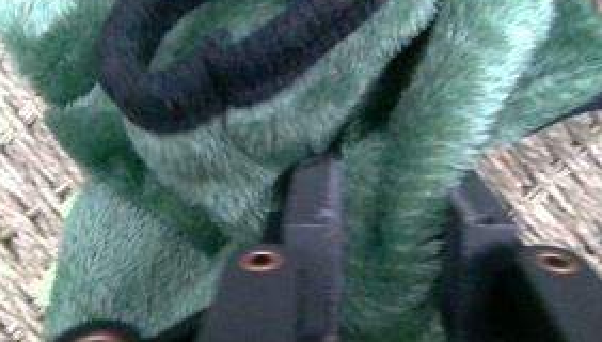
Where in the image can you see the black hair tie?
(250, 20)

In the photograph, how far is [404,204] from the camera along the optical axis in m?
0.086

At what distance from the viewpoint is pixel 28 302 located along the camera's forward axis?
5.93 inches

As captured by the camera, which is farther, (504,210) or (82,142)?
(82,142)

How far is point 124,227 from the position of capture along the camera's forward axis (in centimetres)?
10.8

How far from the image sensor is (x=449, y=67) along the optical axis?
83mm

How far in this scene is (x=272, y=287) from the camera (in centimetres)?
6.5

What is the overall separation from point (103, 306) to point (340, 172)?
0.194ft

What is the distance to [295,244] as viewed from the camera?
0.249 feet

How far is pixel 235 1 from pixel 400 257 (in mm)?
60

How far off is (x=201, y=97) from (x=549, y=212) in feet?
0.384

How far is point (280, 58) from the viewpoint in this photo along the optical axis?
8.1cm

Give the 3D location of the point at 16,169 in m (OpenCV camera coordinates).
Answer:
(-0.091, -0.001, 0.156)

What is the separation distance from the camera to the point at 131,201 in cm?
11.1

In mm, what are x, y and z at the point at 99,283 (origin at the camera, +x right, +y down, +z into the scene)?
(-44, 24, 105)

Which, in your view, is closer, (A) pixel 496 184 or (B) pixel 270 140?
(B) pixel 270 140

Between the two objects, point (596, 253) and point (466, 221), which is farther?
point (596, 253)

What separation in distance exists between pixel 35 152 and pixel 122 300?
79 millimetres
